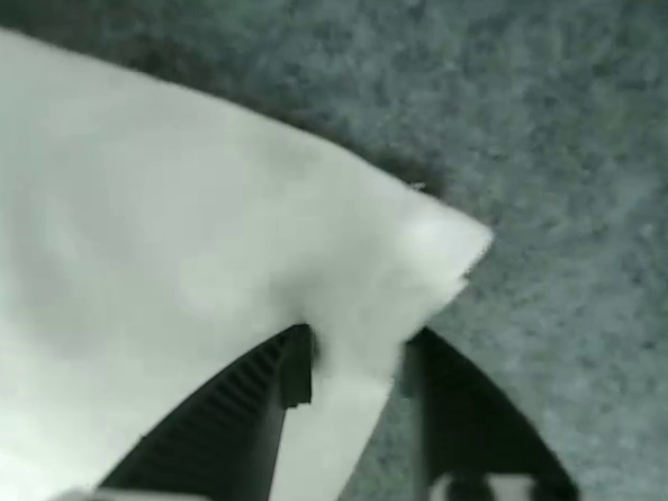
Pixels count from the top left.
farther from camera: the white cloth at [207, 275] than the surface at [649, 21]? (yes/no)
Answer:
Yes
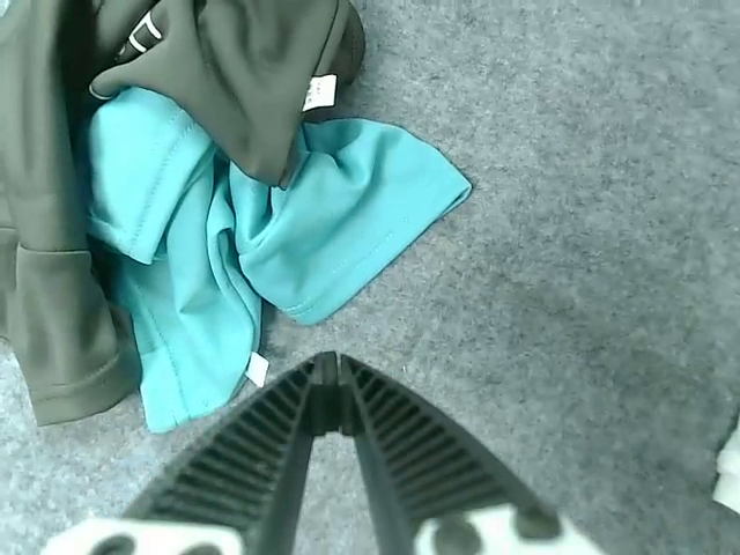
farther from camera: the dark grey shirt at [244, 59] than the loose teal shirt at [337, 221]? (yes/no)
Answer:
No
